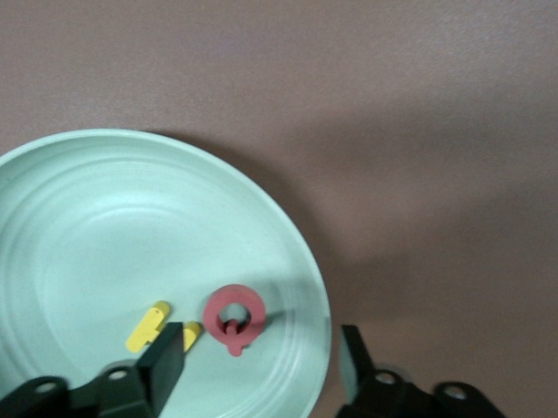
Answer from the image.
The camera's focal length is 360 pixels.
### Is the gap between the camera and the surface at 360,20 smaller than 340 mm? Yes or no?
yes

### Camera distance of the mint plate at 117,221 (mm)? No need to be exact.
186 mm

### What's the distance between the mint plate at 117,221 and the surface at 354,274 (mm)? No need to be exact.
129 mm

